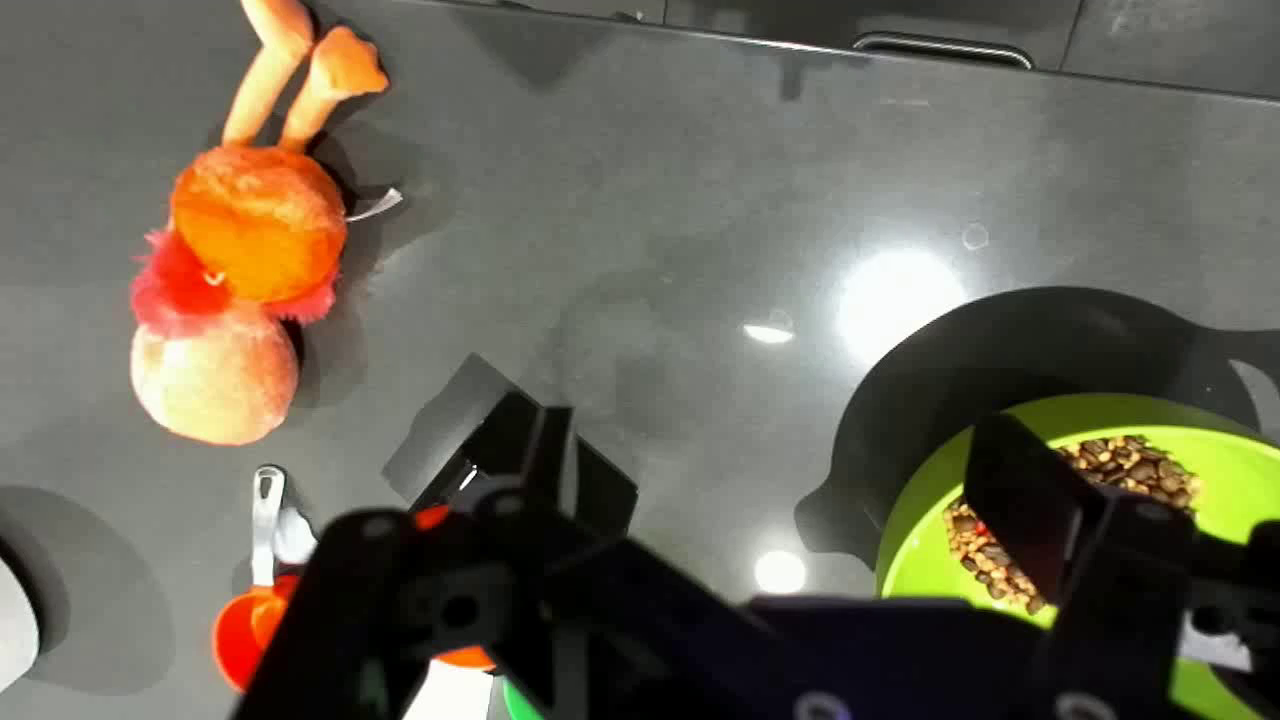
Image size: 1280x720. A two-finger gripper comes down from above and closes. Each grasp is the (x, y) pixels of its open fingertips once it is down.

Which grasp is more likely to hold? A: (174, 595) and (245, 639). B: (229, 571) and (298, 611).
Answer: B

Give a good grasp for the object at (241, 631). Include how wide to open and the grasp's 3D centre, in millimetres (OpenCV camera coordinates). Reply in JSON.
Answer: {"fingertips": [[217, 587], [288, 633]], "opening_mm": 58, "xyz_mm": [-270, 173, 510]}

